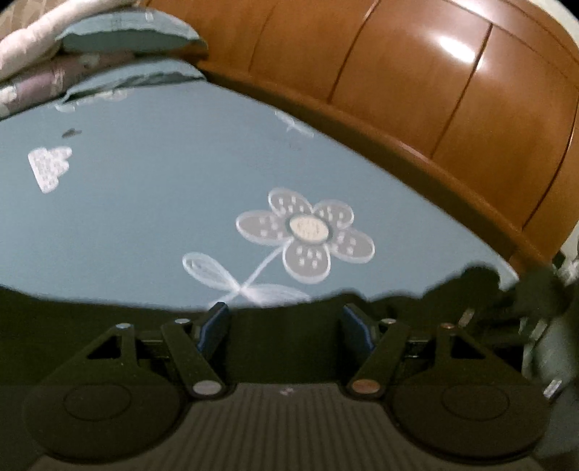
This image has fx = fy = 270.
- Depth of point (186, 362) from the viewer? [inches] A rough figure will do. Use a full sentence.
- In this image, the depth of point (186, 362) is roughly 3 inches.
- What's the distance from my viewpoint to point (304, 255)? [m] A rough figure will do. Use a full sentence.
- Along the camera's viewing axis, point (304, 255) is 0.28 meters out.
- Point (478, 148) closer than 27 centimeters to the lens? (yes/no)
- No.
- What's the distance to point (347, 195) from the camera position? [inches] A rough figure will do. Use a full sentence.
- The estimated depth of point (347, 195) from the camera is 16 inches.
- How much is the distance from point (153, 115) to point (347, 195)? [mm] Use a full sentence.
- Measured point to point, point (153, 115) and point (347, 195) are 389 millimeters apart.
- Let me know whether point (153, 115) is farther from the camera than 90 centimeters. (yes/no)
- No.
